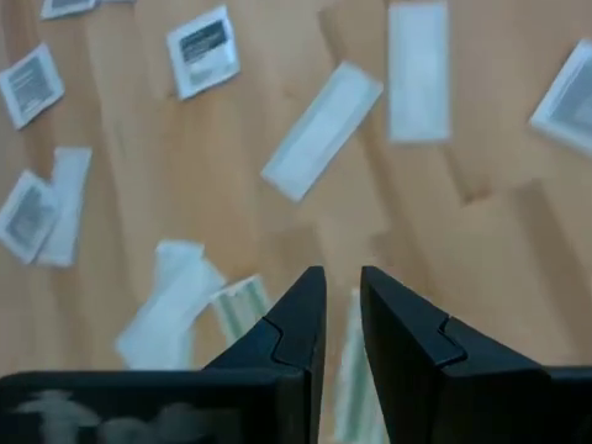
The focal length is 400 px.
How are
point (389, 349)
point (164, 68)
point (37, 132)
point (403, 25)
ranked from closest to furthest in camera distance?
point (389, 349), point (403, 25), point (164, 68), point (37, 132)

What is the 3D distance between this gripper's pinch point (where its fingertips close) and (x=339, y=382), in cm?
14.6

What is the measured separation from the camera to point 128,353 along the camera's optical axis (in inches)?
10.85

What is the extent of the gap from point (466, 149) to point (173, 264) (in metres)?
0.20

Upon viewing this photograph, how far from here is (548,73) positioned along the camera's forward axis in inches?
8.62

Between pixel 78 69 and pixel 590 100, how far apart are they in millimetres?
355

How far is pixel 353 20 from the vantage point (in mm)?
258

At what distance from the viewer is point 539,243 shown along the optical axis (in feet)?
0.69

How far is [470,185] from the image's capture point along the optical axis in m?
0.22

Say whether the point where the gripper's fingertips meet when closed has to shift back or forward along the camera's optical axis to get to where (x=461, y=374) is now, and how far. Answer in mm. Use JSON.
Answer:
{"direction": "back", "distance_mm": 53}

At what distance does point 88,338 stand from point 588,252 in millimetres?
318

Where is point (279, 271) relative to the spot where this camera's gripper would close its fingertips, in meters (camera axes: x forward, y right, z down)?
(0.143, -0.025, 0.013)

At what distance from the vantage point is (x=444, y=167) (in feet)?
0.75

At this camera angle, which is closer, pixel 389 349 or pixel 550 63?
pixel 389 349

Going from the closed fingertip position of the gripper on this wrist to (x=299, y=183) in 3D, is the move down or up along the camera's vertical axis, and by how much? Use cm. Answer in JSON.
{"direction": "up", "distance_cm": 4.2}

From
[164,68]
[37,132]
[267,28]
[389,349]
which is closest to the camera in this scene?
[389,349]

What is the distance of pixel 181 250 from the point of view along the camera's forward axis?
0.27 meters

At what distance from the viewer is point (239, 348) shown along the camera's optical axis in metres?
0.07

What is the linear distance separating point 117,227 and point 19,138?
0.412 feet

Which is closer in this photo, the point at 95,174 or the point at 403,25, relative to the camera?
the point at 403,25

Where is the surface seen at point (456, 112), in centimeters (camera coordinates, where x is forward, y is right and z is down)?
(23.1, 9.5, -6.4)

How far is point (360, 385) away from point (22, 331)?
9.92 inches

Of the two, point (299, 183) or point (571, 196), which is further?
point (299, 183)

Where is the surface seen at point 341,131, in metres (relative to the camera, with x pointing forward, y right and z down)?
(0.251, 0.028, -0.057)

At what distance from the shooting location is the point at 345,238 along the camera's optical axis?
9.53 inches

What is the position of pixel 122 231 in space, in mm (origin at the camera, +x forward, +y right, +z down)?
(289, -123, 7)

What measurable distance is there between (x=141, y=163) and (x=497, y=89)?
0.24 m
